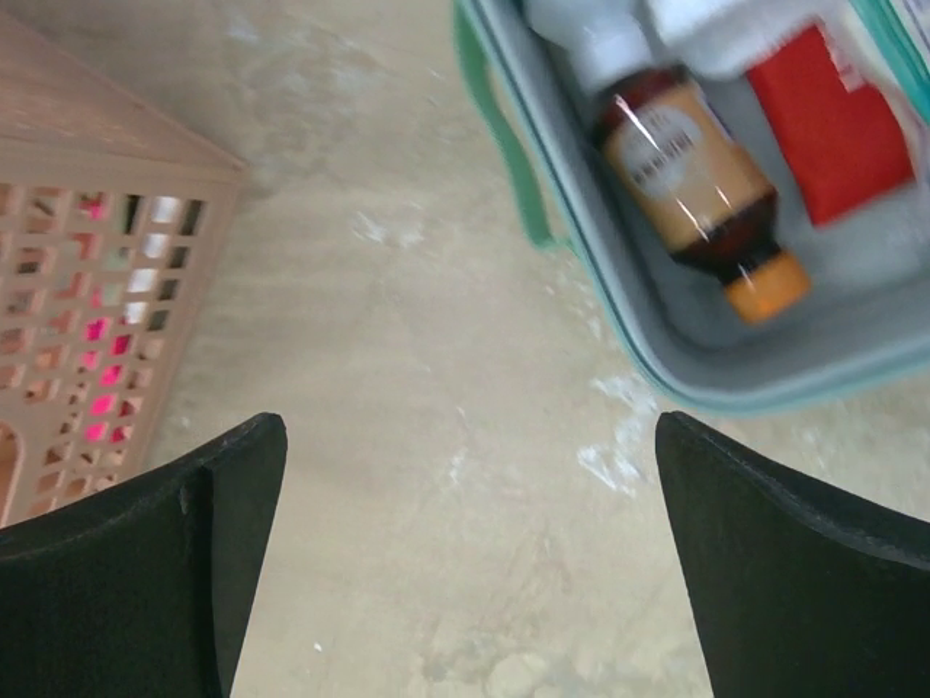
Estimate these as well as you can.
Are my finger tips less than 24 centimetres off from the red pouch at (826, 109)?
yes
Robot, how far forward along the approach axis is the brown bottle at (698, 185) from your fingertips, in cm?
10.8
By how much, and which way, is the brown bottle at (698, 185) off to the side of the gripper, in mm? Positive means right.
81
